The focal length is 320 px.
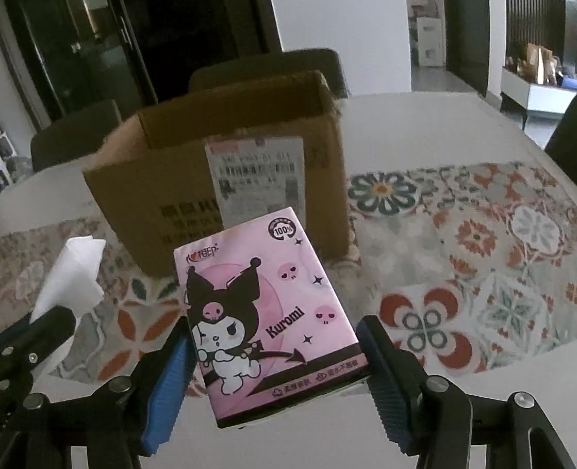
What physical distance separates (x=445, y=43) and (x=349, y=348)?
383.5 cm

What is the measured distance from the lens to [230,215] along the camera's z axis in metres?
0.278

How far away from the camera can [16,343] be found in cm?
9.6

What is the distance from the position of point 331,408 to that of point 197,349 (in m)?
0.165

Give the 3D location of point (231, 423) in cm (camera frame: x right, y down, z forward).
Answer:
(-1.7, 5.7, 8.3)

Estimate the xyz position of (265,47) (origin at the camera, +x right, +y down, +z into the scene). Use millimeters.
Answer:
(-98, -866, 1288)

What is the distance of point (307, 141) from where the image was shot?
0.229 metres

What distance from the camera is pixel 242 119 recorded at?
357 mm

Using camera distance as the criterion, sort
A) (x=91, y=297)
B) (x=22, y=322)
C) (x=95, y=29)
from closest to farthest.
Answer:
(x=22, y=322) → (x=91, y=297) → (x=95, y=29)

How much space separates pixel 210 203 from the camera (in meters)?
0.268

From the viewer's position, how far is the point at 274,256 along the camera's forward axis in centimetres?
11.3

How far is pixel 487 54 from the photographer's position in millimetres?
2099

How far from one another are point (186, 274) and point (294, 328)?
0.045m

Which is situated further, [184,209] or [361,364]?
[184,209]

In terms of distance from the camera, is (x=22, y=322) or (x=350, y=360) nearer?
(x=350, y=360)

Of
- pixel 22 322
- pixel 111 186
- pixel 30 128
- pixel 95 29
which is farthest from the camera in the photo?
pixel 30 128

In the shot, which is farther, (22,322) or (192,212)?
(192,212)

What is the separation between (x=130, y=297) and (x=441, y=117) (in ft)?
1.913

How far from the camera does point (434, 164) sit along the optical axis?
1.366ft

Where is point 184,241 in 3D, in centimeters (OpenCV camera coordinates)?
(-10.1, 0.7, 29.9)

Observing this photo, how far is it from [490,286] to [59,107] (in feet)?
7.156

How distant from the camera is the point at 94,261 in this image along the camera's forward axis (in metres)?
0.158

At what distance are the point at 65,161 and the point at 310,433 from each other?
93.3 cm
